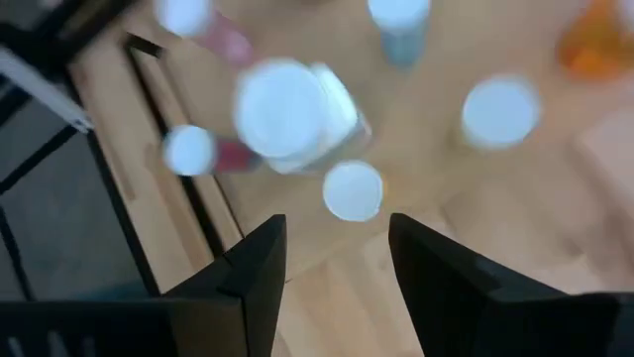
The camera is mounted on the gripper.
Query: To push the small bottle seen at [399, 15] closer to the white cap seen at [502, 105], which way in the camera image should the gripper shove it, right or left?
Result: Right
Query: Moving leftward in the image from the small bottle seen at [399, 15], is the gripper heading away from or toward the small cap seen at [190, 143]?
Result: Toward
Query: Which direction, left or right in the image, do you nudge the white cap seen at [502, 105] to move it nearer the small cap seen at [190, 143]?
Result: Left
